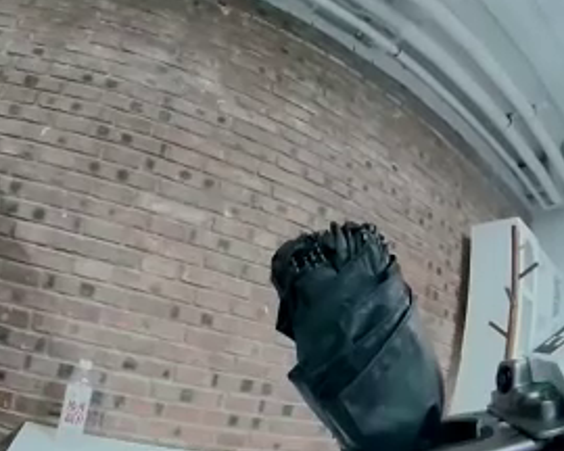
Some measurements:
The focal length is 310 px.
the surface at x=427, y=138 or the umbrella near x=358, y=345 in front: The umbrella near x=358, y=345.
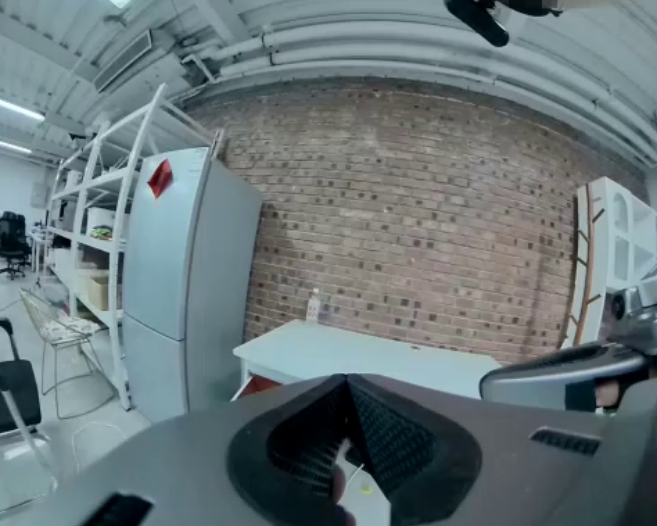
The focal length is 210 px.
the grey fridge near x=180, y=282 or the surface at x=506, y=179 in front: The grey fridge near x=180, y=282.
